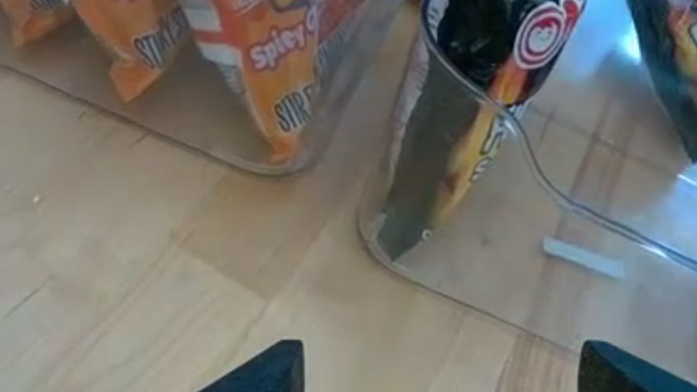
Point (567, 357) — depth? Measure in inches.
10.1 inches
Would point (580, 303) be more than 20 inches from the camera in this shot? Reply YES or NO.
NO
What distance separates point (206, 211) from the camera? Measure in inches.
9.8 inches
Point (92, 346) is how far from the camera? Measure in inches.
8.0 inches
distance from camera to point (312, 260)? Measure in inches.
9.8 inches
